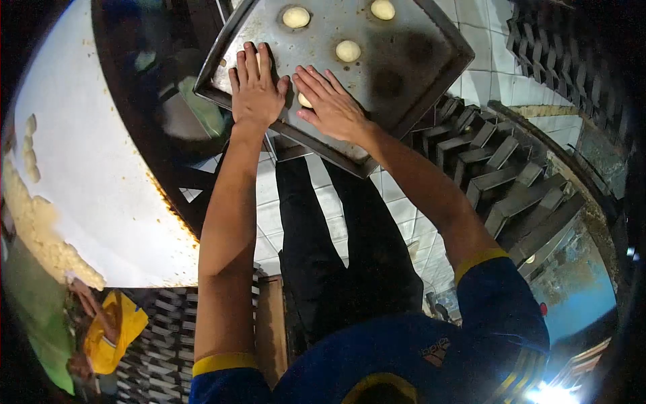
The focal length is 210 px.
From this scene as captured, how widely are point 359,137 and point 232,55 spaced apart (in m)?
0.32

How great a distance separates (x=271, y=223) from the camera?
1452 millimetres

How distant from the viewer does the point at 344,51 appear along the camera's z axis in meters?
0.34

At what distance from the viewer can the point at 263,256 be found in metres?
1.65

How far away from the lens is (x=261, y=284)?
68.61 inches

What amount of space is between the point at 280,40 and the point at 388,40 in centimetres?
23.0

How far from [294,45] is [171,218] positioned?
40.2 cm

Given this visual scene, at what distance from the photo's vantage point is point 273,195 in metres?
1.29

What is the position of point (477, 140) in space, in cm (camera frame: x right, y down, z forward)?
(59.0, -24.6, 60.9)

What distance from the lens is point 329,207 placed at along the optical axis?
144.6 centimetres

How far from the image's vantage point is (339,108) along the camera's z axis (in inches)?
15.28

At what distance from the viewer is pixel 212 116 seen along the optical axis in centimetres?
48.5

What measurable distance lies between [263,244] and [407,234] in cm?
122.8

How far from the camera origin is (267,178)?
1202mm

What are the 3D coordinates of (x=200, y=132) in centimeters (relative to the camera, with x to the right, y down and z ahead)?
(-33.8, -20.2, 48.5)

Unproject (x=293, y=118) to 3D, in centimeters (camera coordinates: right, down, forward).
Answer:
(-6.5, -19.5, 44.0)

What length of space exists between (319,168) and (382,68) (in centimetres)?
89.8
